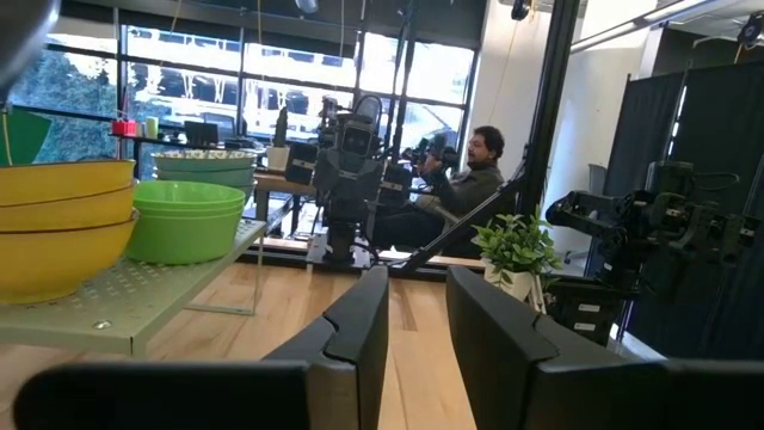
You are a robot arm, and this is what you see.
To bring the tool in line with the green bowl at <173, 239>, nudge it left.
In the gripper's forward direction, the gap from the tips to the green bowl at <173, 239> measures 208 mm.
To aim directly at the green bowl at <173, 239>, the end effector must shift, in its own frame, down.
